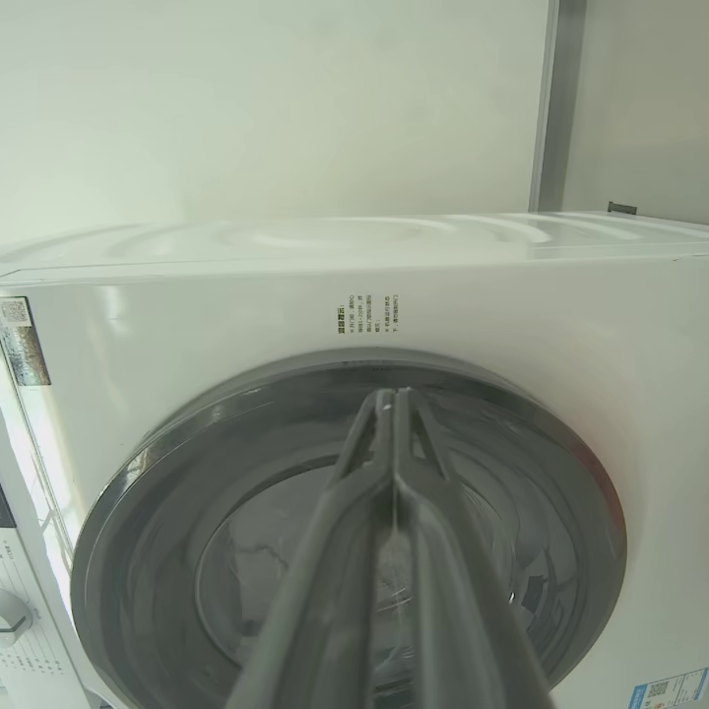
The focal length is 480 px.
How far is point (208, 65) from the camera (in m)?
0.795
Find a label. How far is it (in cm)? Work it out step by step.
Pixel: (369, 311)
Endpoints: (336, 314), (399, 314)
Apparent span = 399 - 336 = 63 px
Real span ≈ 5.0 cm
Depth = focal length * real span / apparent span = 480 * 5.0 / 63 = 38.1 cm
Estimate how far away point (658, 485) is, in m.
0.486
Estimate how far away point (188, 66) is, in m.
0.792
